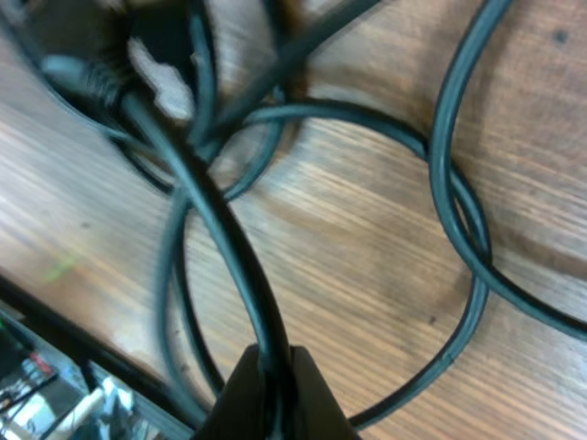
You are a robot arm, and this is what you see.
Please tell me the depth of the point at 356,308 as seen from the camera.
around 170 millimetres
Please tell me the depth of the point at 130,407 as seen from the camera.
around 346 millimetres
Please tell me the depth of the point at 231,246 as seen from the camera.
around 83 millimetres
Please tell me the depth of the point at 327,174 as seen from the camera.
around 138 millimetres
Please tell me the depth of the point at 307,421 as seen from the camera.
around 60 millimetres
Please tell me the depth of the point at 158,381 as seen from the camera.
around 337 millimetres
